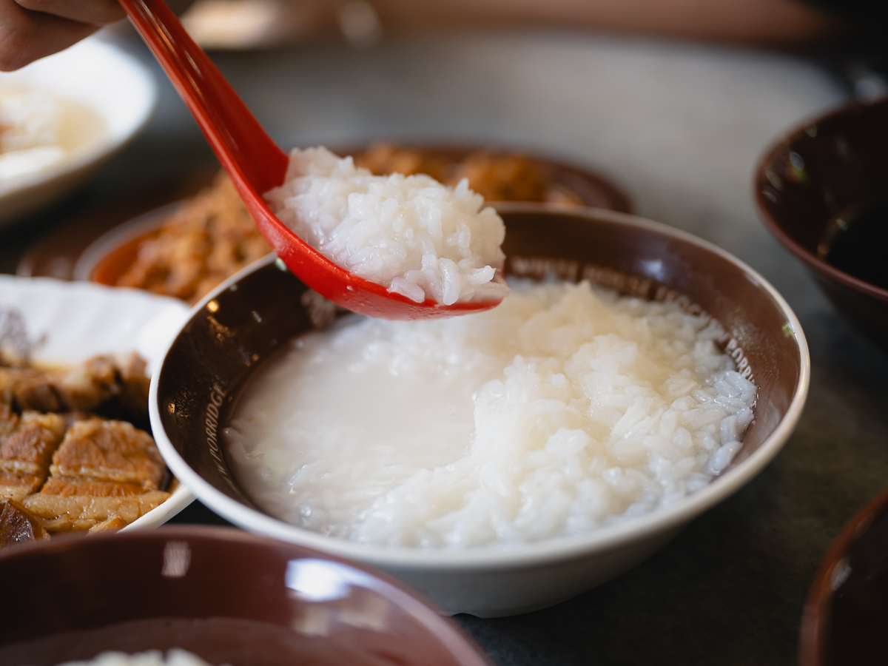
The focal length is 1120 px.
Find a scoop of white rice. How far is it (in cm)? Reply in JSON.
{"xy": [394, 227], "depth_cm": 26.9}
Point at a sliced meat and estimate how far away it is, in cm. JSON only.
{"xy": [108, 454], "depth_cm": 28.9}
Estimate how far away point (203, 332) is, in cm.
28.5
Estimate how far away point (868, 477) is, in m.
0.298
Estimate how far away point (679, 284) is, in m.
0.300
